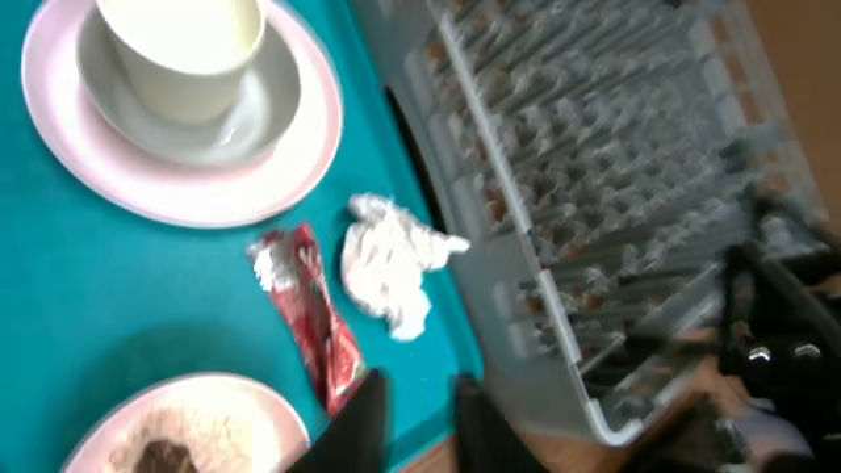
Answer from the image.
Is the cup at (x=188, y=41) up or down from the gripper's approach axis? up
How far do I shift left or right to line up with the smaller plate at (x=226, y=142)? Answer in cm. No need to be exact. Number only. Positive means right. -14
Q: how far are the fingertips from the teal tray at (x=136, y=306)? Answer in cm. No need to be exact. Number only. 24
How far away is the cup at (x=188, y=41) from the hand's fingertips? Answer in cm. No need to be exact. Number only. 21
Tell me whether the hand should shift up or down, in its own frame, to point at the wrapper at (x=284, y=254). down
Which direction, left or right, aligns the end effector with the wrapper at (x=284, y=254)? left
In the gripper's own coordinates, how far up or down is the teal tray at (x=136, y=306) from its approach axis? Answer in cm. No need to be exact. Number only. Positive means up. -8
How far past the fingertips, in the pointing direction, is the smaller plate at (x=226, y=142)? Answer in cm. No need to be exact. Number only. 22
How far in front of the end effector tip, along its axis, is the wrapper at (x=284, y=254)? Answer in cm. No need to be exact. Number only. 18
